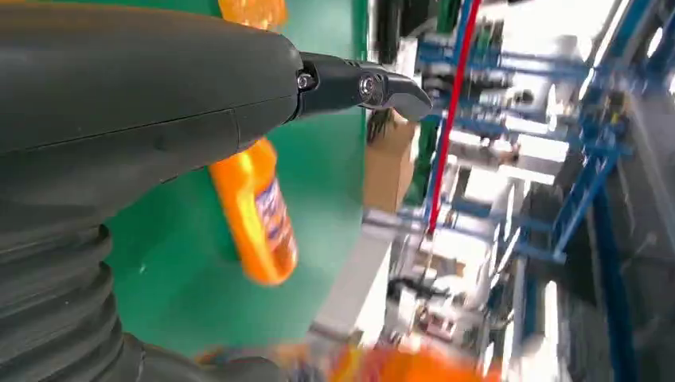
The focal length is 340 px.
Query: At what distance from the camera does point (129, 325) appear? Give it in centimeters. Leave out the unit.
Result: 35.0
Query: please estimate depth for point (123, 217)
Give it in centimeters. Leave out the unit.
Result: 31.5
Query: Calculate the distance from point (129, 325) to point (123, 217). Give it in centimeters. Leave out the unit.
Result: 12.1
